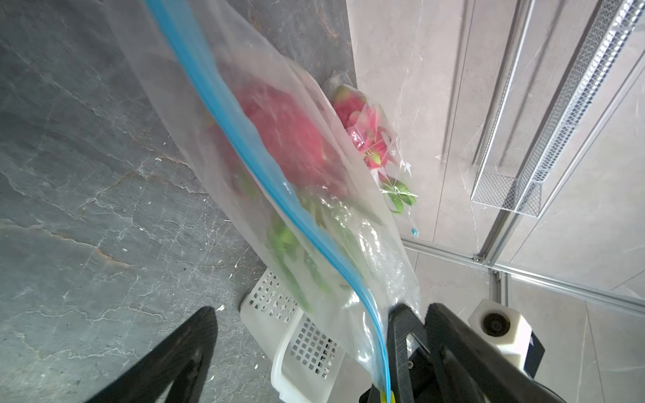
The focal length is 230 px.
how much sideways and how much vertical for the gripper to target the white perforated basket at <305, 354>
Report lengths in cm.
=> left by 3.2 centimetres; down by 38.7 centimetres
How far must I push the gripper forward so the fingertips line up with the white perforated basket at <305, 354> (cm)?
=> 20.3 centimetres
